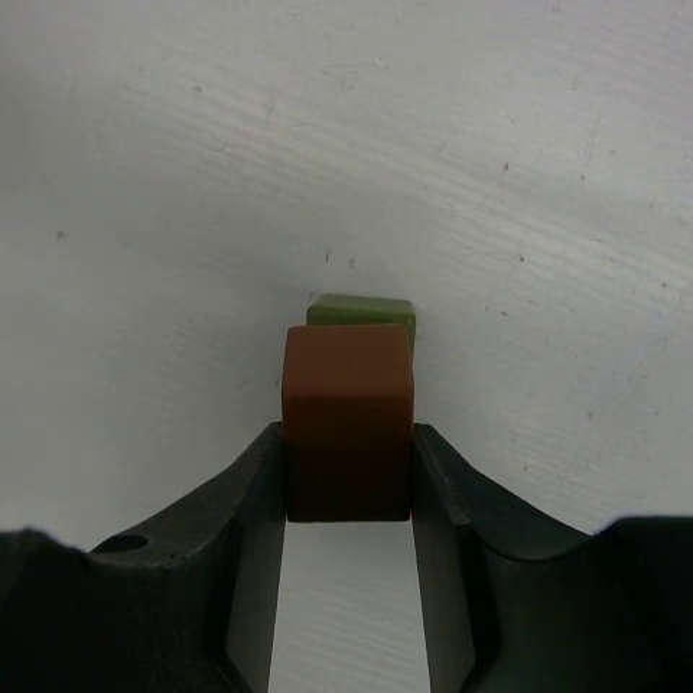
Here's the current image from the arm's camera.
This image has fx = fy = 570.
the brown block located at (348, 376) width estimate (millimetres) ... 28
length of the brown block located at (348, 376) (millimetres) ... 46
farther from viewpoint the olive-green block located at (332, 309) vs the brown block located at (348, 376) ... olive-green block
